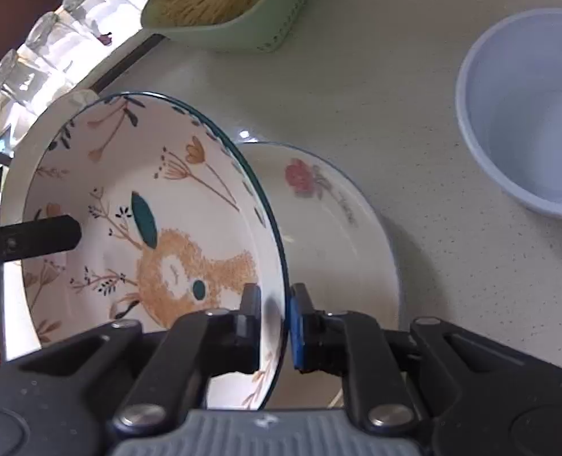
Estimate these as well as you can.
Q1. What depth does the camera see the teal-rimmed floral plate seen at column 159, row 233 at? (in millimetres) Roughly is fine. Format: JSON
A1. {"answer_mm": 196}

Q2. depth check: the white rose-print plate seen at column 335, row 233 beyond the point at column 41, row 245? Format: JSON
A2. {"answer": true}

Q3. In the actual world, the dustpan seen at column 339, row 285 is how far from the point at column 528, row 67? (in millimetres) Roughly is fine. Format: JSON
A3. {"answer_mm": null}

